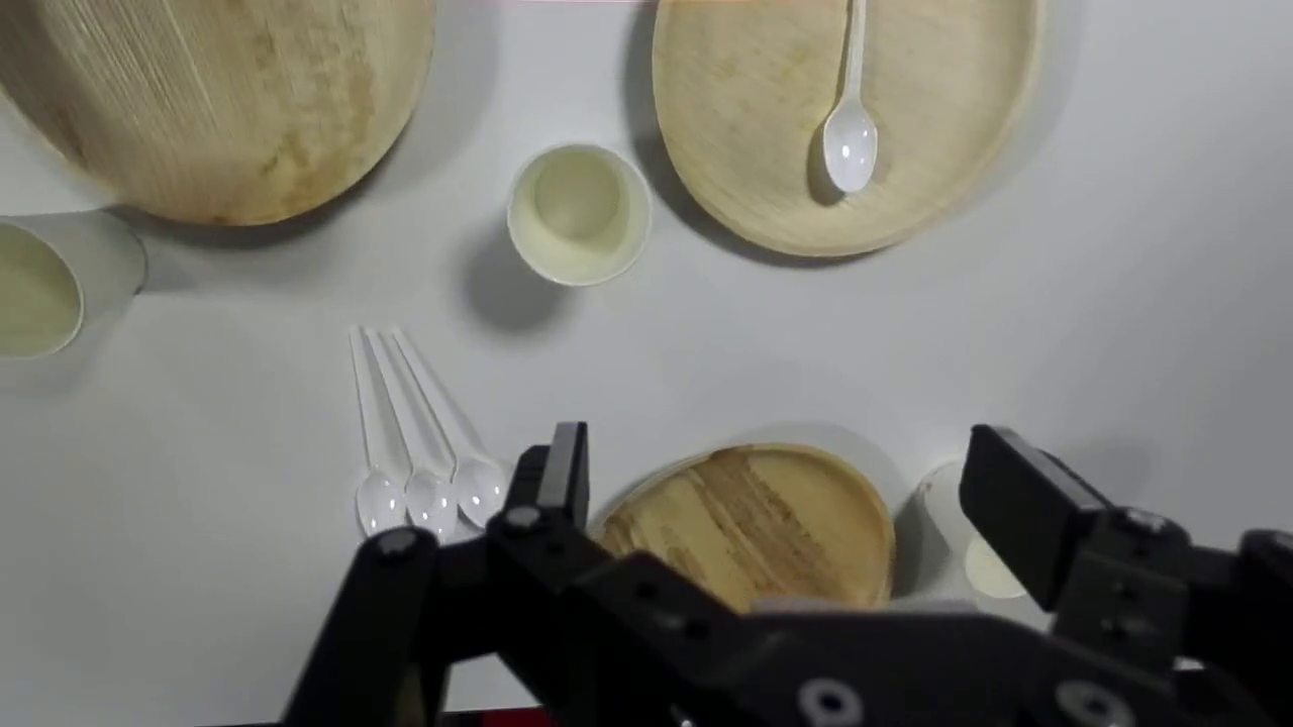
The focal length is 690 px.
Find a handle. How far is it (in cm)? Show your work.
Position in the image: (424, 440)
Opposite edges: (371, 330), (441, 479)
Apparent span = √((441 − 371)² + (479 − 330)²) = 165 px
Physical span ≈ 12.0 cm
Depth = focal length × physical span ÷ apparent span = 690 × 12.0 ÷ 165 = 50.2 cm
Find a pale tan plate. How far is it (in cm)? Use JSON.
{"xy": [748, 54], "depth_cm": 42.9}
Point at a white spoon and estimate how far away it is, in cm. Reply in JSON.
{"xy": [478, 476], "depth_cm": 50.8}
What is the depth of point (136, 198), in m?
0.403
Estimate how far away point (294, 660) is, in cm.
55.8
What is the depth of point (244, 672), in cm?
55.7
